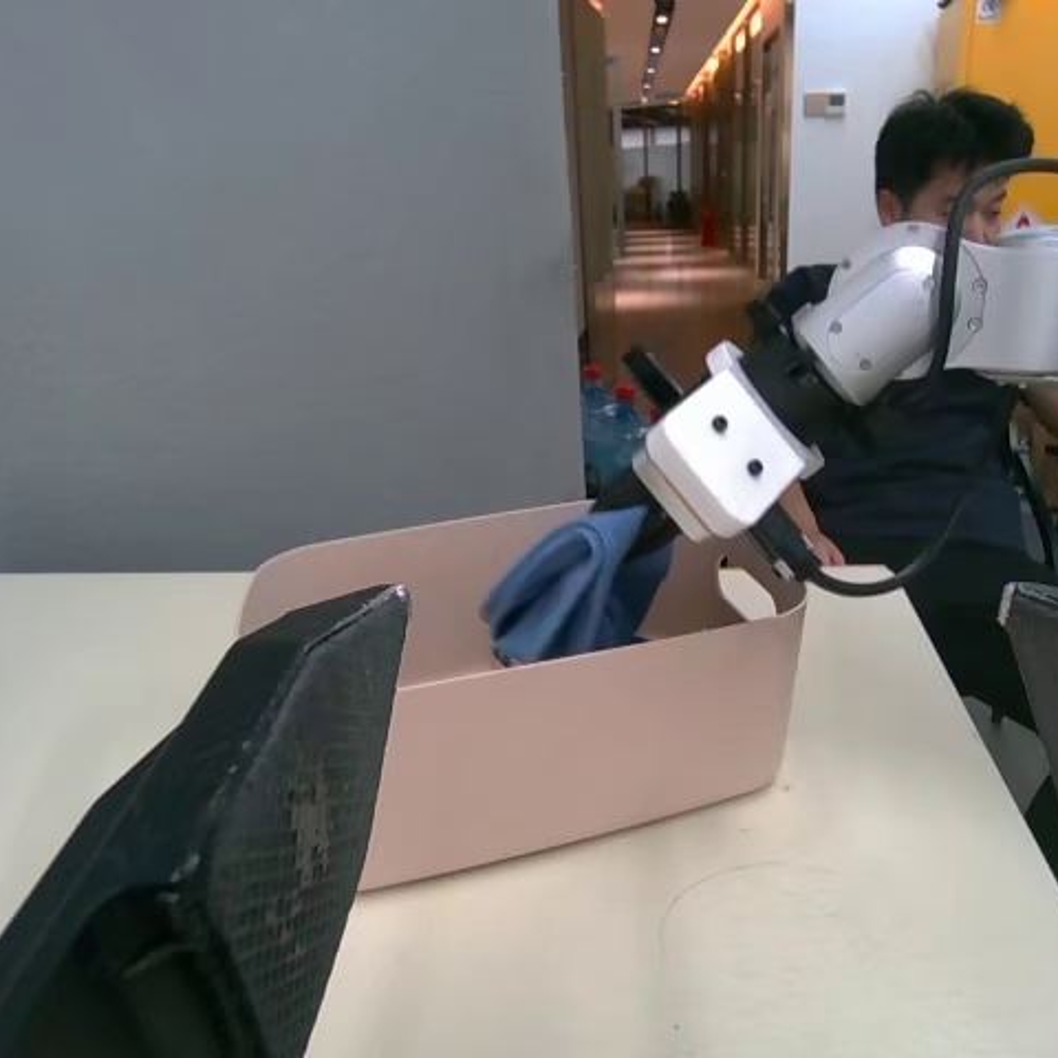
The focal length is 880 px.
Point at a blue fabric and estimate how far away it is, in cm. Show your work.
Location: (574, 600)
Edges: (485, 604), (669, 567)
Apparent size = √((669 − 485)² + (604 − 567)²) = 188 px
True size ≈ 8.3 cm
Distance from the camera = focal length × true size ÷ apparent size = 880 × 8.3 ÷ 188 = 38.9 cm
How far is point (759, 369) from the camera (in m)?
0.33
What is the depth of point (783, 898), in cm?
33.5
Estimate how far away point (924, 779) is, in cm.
39.7
